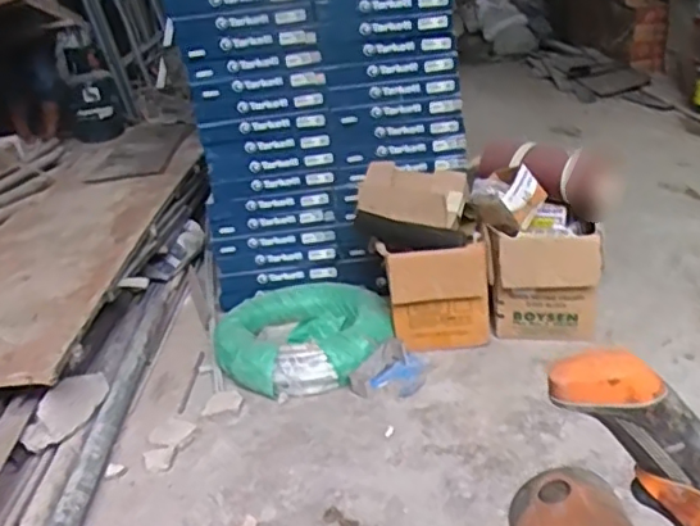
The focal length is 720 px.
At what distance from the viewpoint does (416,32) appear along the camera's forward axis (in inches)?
66.82

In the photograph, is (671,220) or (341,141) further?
(671,220)

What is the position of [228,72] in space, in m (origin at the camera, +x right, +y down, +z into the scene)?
(-0.293, -0.461, 1.733)

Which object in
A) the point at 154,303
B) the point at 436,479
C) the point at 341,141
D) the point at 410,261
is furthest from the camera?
the point at 154,303

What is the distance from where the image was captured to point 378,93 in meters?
1.779

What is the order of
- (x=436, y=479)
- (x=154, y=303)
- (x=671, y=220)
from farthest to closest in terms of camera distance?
1. (x=671, y=220)
2. (x=154, y=303)
3. (x=436, y=479)

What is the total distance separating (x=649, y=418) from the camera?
15.77 inches

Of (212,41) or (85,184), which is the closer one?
(212,41)

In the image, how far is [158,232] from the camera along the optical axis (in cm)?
206.3

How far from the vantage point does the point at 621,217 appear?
92.11 inches

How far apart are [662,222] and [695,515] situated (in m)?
2.004

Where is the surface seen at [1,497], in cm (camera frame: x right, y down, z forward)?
(-65.3, 43.9, 134.3)

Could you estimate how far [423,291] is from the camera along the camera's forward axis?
1.616 meters

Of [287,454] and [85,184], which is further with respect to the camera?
[85,184]

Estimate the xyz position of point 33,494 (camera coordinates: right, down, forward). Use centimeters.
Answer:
(-56.8, 41.6, 128.7)

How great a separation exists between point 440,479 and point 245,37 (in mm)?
1091

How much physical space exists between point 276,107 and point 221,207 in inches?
11.47

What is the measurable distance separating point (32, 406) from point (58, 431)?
0.077m

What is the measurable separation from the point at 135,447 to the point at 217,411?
0.602 ft

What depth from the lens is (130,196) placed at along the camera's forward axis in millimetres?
2225

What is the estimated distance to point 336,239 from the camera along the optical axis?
1.907 metres

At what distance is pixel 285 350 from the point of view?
61.29 inches

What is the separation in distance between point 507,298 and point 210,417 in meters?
0.707
